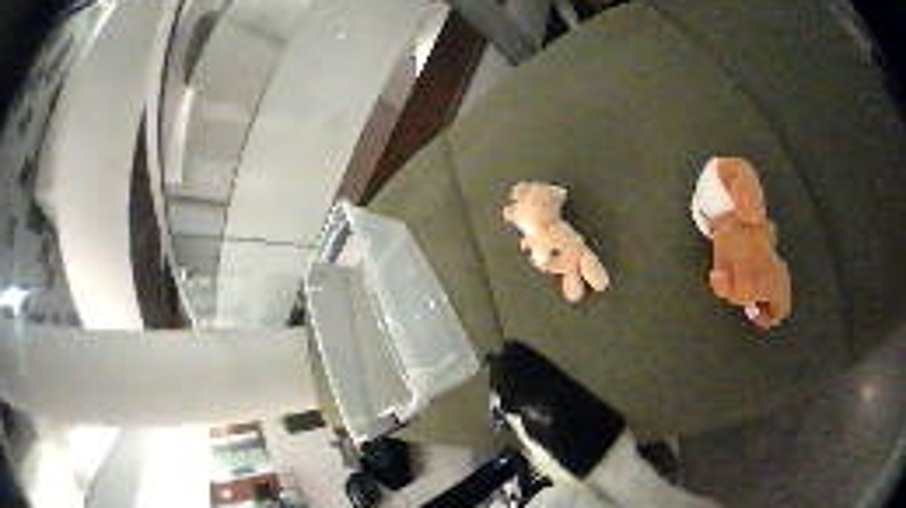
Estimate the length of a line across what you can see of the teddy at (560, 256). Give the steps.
Actual span ≈ 18.0 cm
Endpoints: (525, 184), (581, 297)
Apparent span = sqrt((581 - 525)^2 + (297 - 184)^2) = 126 px
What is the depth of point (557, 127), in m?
0.41
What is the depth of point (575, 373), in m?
0.38
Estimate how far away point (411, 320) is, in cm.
42.6
